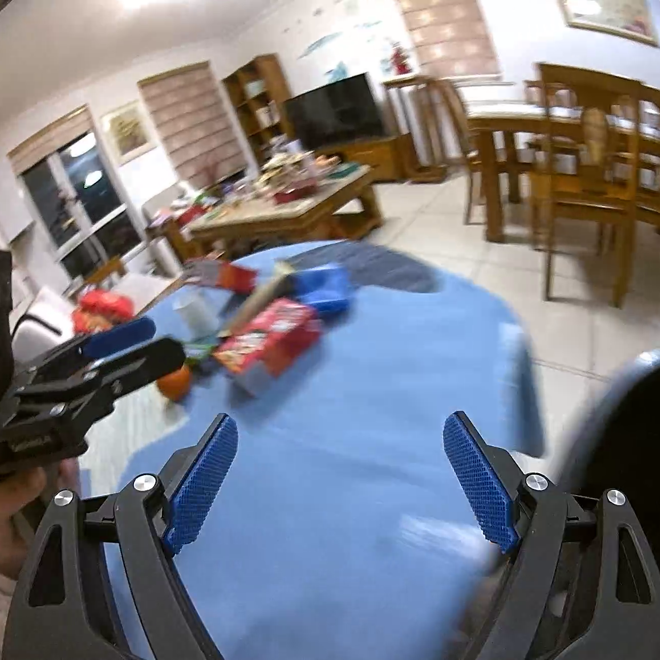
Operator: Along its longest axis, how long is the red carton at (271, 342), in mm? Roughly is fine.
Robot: 95
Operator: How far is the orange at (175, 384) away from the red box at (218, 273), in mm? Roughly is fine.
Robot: 140
